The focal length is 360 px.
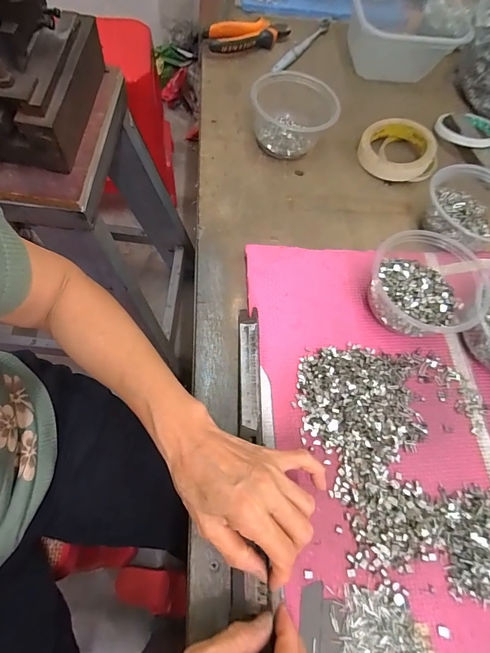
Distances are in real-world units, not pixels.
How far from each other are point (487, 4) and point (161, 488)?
871 millimetres

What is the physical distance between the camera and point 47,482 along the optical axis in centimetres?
40.5

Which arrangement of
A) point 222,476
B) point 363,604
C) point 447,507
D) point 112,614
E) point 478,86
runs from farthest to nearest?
point 112,614 → point 478,86 → point 447,507 → point 363,604 → point 222,476

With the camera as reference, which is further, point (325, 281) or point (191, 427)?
point (325, 281)

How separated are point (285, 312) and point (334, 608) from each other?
0.882 feet

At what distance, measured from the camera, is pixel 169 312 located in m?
0.995

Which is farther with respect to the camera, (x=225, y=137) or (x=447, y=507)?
(x=225, y=137)

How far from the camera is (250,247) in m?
0.425

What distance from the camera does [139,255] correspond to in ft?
3.916

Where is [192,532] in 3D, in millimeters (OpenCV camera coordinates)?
(-50, 185, 319)

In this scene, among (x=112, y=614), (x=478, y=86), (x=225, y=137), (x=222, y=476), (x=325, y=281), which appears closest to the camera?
(x=222, y=476)

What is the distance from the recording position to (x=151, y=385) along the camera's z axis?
30.6cm

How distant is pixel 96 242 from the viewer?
569 millimetres

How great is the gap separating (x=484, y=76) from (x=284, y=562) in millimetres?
708

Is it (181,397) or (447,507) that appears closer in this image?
(181,397)

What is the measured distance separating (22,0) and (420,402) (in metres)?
0.625

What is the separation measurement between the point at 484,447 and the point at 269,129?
18.23 inches

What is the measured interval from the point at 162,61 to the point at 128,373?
4.953 ft

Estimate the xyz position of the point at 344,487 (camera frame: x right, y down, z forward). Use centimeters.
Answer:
(8.8, 14.8, 33.9)

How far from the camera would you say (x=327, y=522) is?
0.327 meters

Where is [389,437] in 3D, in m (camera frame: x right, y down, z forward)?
(0.135, 0.107, 0.358)

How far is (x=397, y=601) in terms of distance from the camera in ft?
1.016

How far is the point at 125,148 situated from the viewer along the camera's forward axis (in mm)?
699
